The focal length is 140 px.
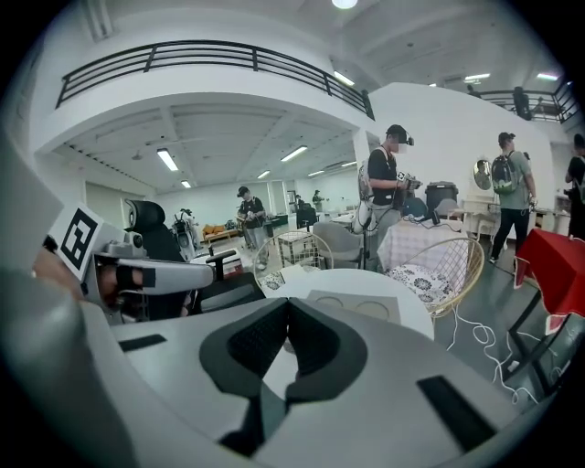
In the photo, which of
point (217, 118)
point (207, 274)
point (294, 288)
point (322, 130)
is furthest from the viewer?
point (322, 130)

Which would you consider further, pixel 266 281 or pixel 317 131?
pixel 317 131

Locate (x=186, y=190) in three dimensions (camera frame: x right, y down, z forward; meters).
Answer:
(-3.897, -1.526, 4.364)

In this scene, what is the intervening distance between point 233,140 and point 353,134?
8.758 ft

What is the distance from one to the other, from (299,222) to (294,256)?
172.1cm

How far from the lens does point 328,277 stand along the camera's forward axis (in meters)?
0.525

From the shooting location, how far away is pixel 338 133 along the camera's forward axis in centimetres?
308.1

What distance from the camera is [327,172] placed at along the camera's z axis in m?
5.470

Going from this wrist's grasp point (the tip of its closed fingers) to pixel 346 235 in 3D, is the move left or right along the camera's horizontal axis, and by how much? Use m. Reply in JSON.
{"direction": "right", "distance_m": 0.436}

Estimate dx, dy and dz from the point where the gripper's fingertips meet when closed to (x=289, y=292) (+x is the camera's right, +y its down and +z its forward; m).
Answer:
(0.001, 0.169, 0.365)

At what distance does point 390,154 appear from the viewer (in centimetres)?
107.3

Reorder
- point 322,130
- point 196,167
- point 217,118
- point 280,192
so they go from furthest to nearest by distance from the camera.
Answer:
point 280,192
point 196,167
point 322,130
point 217,118

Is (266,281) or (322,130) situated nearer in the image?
(266,281)

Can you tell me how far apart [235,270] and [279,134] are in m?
2.716

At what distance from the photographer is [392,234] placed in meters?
0.998

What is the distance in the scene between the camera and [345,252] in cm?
109.3

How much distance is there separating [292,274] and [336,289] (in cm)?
42.7

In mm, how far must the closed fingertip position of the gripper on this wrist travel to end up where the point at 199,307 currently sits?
896

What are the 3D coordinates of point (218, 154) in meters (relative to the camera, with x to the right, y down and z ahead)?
(-1.965, -2.087, 3.250)

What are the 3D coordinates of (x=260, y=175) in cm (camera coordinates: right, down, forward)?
(-112.5, -208.1, 493.4)

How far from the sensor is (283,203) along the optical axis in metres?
5.329

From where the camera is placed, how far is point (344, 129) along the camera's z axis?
2.831 meters

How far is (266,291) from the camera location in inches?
30.05

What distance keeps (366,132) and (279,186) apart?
3.476m

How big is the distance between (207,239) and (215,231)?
1.763ft

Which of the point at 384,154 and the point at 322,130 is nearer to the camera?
the point at 384,154

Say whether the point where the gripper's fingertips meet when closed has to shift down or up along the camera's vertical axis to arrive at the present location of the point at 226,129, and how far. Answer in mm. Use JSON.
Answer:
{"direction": "up", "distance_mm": 2041}
